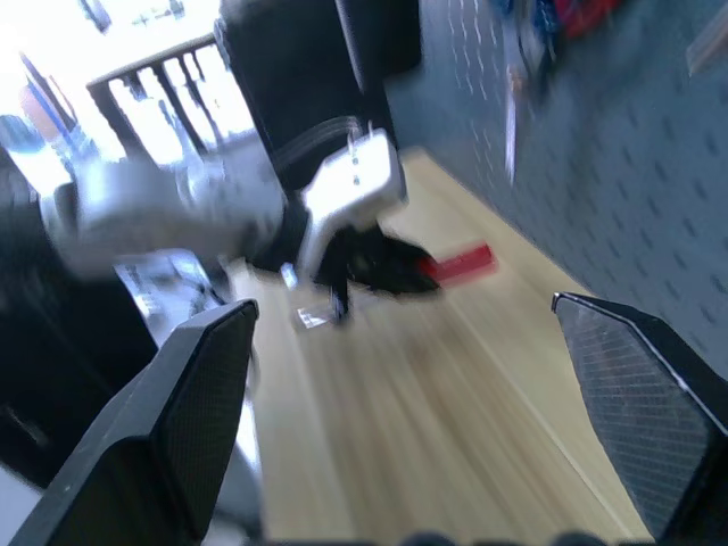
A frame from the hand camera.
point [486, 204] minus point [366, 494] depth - 19.3cm
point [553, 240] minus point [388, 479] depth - 8.8cm
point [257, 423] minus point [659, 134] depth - 11.8cm
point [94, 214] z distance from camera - 24.9cm
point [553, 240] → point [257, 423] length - 28.7cm
